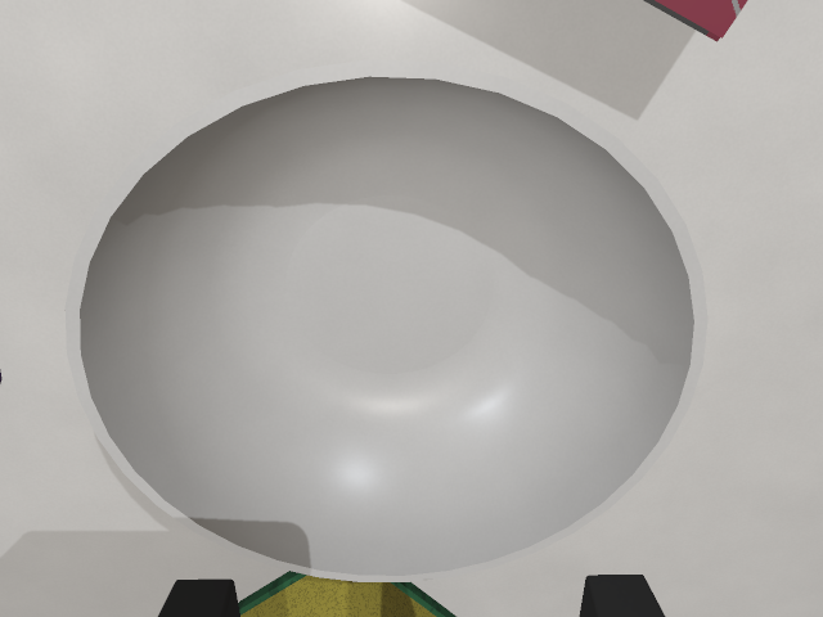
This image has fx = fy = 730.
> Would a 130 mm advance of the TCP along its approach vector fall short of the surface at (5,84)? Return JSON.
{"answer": false}
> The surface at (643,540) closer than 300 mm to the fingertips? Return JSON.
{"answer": true}
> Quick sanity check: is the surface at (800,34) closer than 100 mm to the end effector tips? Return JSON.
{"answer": false}
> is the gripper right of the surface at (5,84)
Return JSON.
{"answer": true}
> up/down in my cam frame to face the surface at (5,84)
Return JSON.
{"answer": "up"}
